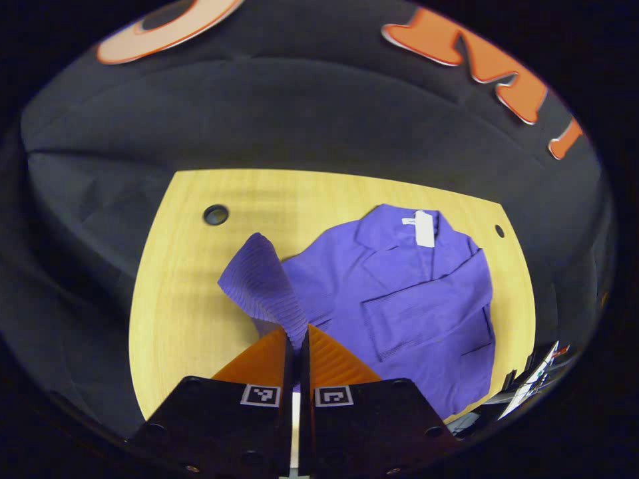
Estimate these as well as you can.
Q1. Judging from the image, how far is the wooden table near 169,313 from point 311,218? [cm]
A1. 38 cm.

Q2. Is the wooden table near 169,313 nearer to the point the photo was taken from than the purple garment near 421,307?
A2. Yes.

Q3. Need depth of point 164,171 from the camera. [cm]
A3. 39 cm.

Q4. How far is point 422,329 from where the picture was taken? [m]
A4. 0.37 m.

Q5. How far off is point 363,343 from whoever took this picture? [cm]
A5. 34 cm.

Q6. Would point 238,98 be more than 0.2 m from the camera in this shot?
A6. Yes.

